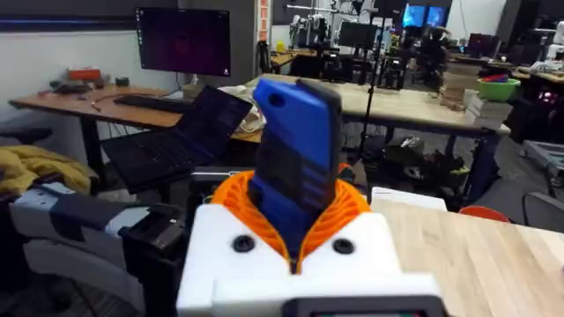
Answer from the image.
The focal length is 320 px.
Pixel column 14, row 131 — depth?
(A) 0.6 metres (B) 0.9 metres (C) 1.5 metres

(C) 1.5 metres

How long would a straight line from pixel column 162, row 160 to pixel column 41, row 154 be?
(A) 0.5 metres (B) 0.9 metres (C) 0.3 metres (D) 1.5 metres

(B) 0.9 metres

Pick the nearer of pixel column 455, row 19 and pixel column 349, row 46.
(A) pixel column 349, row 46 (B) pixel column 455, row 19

(A) pixel column 349, row 46

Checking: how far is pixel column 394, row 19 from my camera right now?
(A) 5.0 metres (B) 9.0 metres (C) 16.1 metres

(A) 5.0 metres

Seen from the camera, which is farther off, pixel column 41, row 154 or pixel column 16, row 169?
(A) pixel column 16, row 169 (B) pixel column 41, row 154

(B) pixel column 41, row 154

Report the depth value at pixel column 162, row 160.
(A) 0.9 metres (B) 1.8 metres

(A) 0.9 metres

